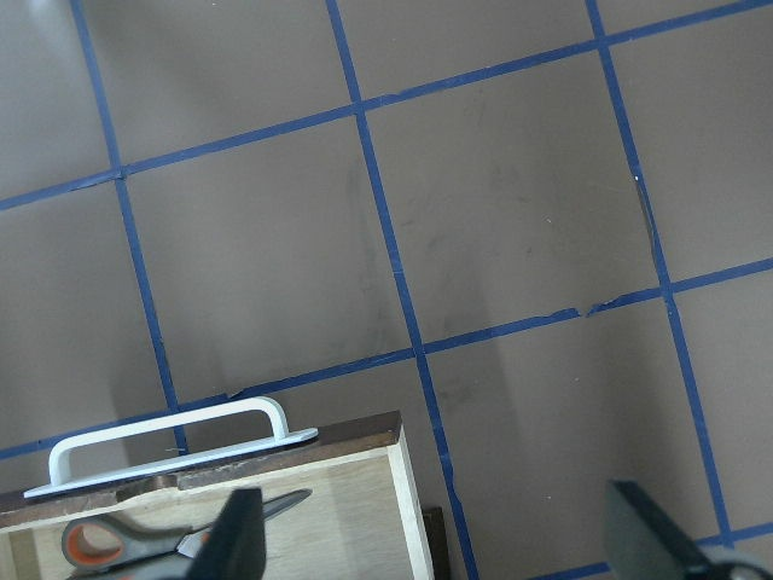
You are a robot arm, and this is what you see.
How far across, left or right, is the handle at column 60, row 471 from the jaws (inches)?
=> Left: 10 in
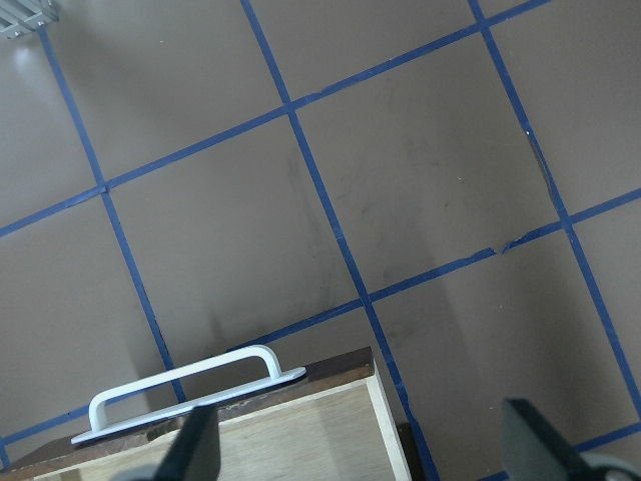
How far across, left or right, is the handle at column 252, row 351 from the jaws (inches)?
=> Left: 3 in
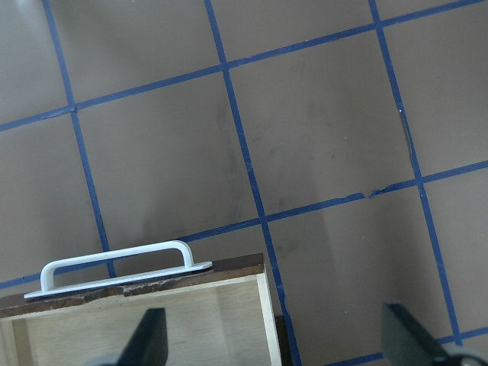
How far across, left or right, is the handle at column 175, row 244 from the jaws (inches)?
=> Left: 3 in
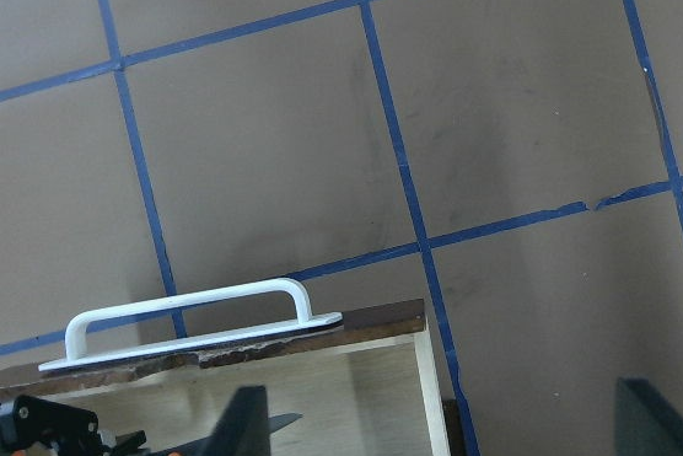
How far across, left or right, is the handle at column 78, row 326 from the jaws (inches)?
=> Left: 9 in
